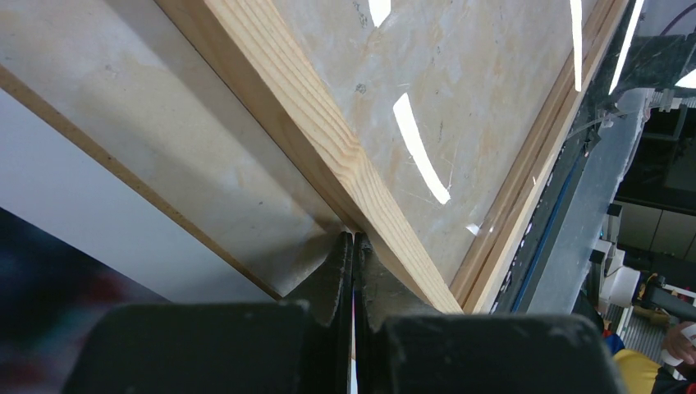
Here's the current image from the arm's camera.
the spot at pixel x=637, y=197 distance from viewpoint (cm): 332.1
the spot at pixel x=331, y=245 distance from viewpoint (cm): 14.7
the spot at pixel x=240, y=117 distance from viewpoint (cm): 10.4
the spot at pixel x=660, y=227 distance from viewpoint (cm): 330.5
